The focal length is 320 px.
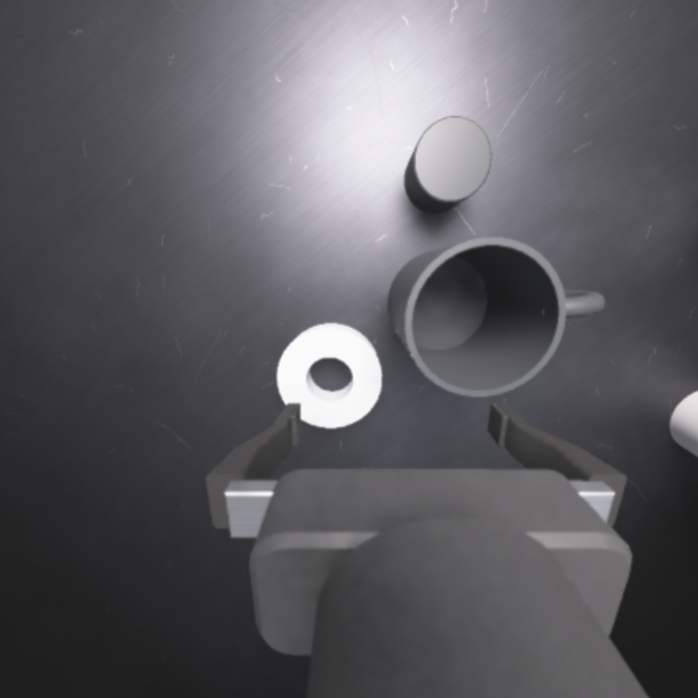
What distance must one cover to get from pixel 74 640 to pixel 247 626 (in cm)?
15.6

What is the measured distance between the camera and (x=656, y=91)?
183 millimetres

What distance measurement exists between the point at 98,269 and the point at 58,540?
0.749ft

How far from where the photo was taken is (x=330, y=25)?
7.13 inches

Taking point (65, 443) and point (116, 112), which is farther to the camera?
point (65, 443)

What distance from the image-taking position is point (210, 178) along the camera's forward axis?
203 millimetres

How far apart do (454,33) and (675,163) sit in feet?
0.522

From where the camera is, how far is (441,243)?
20.7cm

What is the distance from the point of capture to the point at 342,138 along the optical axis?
0.195m

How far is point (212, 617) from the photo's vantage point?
0.288 meters

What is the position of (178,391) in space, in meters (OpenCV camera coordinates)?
(-0.123, 0.031, 0.238)

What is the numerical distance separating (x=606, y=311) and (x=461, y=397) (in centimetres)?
11.5

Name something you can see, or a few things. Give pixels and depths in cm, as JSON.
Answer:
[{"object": "mug", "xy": [483, 314], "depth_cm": 21.4}, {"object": "cylinder", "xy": [447, 165], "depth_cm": 16.4}]

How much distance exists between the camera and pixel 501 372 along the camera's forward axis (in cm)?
15.6

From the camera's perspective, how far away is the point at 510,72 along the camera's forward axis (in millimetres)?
183

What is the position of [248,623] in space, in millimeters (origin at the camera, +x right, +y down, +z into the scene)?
(-86, 242, 288)
